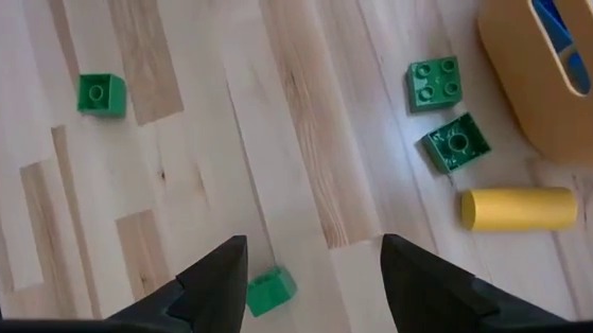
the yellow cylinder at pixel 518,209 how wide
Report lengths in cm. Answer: Around 2.9 cm.
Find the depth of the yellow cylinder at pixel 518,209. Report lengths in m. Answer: Around 0.225 m.
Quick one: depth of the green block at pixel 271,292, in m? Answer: Around 0.249 m.
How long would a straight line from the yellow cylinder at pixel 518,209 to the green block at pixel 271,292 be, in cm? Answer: Around 17.6 cm.
